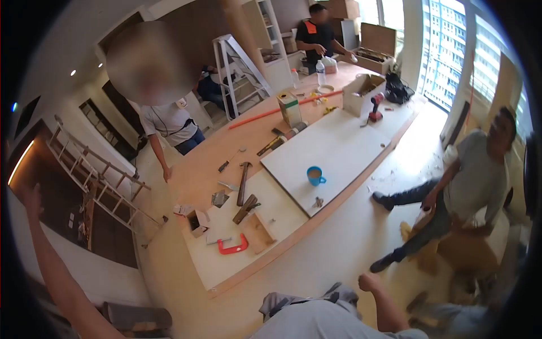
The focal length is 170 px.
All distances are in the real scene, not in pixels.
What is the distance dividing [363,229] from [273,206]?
1.142 metres

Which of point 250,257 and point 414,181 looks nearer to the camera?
point 250,257

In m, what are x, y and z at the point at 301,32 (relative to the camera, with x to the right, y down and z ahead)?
(0.355, -1.697, 1.536)

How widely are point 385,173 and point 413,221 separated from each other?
2.098 ft

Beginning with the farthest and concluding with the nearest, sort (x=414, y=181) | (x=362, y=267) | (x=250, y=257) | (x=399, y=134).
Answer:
(x=414, y=181) → (x=362, y=267) → (x=399, y=134) → (x=250, y=257)

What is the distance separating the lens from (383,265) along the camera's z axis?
115.3 centimetres

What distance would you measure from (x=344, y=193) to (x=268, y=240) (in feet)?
1.558

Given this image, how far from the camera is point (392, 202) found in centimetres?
135.6

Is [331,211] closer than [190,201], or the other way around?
[331,211]

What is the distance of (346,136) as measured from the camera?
1.047 meters

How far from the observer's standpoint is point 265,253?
81.6cm

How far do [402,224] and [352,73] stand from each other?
1662mm

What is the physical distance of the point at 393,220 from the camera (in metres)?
1.388

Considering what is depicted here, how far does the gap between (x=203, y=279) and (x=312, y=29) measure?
246.6cm

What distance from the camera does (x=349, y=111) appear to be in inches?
47.39

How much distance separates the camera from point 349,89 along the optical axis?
3.558ft

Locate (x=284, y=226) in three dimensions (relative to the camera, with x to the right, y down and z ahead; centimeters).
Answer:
(6.2, 26.0, 86.6)

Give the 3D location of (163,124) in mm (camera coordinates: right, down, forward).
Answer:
(-970, -452, 1283)

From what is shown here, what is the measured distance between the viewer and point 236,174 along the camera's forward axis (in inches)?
45.32

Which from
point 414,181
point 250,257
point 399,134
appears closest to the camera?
point 250,257

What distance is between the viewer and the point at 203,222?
983 millimetres

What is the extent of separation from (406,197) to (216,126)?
126.77 inches
